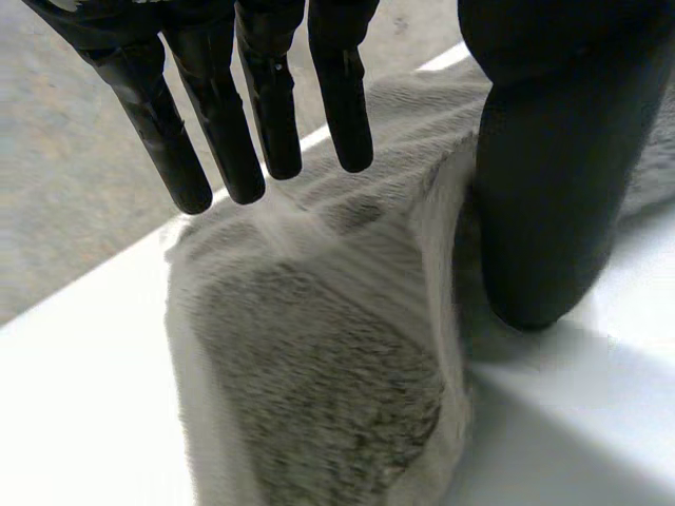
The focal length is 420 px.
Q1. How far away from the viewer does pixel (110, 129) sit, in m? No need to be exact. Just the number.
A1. 0.51

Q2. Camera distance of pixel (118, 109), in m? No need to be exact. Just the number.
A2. 0.51

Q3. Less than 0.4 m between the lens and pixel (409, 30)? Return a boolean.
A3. false

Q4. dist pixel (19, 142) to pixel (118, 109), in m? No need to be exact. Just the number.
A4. 0.12

